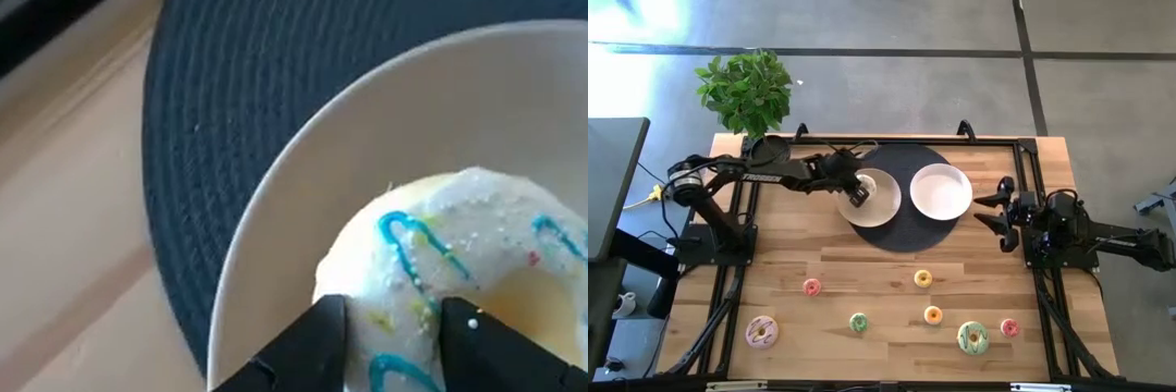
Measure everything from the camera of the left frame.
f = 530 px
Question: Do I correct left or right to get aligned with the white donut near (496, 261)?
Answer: right

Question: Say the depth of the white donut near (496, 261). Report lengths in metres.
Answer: 0.108

